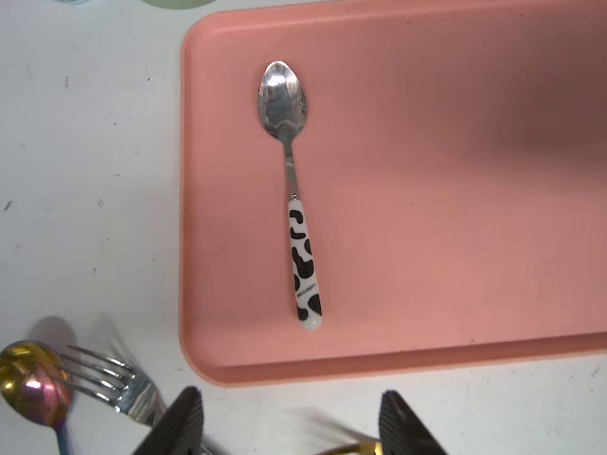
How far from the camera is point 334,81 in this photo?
0.257 meters

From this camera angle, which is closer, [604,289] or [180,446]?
[180,446]

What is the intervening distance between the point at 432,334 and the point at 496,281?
2.23 inches

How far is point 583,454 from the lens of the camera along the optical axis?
201mm

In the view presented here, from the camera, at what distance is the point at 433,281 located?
0.222 meters

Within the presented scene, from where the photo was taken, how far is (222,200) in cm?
23.3

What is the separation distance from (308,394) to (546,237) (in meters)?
0.194

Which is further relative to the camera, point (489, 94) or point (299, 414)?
point (489, 94)

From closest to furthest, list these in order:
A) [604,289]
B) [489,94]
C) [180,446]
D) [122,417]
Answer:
1. [180,446]
2. [122,417]
3. [604,289]
4. [489,94]

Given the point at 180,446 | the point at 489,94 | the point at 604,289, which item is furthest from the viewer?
the point at 489,94

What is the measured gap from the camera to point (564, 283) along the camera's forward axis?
0.223 m

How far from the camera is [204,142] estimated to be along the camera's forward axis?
0.799 feet

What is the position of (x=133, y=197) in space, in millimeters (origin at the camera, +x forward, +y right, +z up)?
(236, -128, 21)

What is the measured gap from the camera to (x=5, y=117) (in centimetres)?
25.1

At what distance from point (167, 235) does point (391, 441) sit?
0.635 feet

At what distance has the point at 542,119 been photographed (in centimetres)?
25.1

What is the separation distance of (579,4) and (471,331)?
281 millimetres

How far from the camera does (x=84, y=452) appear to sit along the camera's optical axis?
198 millimetres

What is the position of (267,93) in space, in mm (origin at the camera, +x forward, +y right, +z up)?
(246, -28, 98)

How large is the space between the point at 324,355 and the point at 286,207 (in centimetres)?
9.9

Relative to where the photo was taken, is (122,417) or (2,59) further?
(2,59)

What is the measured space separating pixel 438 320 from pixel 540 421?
0.266 ft

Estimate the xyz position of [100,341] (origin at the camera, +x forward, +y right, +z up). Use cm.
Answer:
(21.2, -13.8, -7.2)
